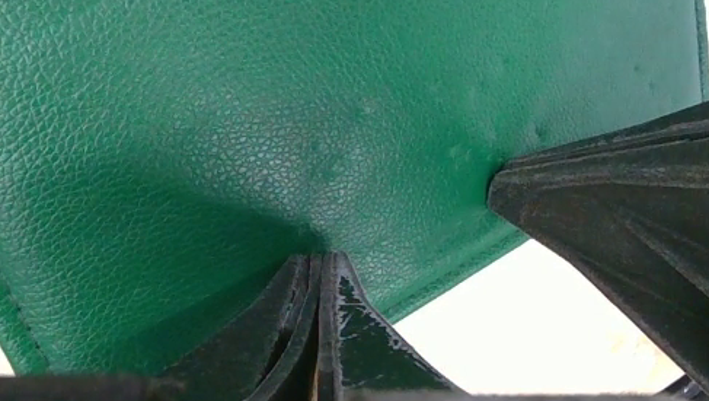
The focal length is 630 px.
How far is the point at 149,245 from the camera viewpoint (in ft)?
0.430

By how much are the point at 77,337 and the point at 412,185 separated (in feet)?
0.277

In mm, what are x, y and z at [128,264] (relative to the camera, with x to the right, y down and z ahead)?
(-47, 13, 130)

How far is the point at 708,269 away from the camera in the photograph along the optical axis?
0.133 metres

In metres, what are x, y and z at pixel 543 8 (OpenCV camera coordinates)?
(0.052, -0.053, 0.170)

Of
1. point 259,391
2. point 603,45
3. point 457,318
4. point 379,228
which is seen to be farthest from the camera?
point 457,318

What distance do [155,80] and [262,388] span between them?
0.075 meters

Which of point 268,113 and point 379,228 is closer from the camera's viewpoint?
point 268,113

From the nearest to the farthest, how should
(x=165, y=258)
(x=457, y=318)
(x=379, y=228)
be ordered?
1. (x=165, y=258)
2. (x=379, y=228)
3. (x=457, y=318)

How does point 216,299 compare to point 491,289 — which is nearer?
point 216,299

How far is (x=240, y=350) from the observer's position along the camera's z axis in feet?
0.283

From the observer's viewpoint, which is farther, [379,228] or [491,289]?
[491,289]

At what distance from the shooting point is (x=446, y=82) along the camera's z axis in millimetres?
159

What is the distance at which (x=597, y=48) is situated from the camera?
0.603 feet

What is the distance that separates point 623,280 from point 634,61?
7.6 cm

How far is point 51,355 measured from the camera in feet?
0.415

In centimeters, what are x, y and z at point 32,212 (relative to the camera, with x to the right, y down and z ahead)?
(-6.2, 0.2, 11.9)

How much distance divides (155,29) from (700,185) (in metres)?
0.112

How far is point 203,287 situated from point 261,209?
0.021 metres

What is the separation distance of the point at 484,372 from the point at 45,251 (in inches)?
9.87

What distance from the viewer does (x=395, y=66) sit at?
5.94 inches

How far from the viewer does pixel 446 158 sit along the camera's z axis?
16.4 centimetres

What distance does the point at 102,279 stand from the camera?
0.420 ft
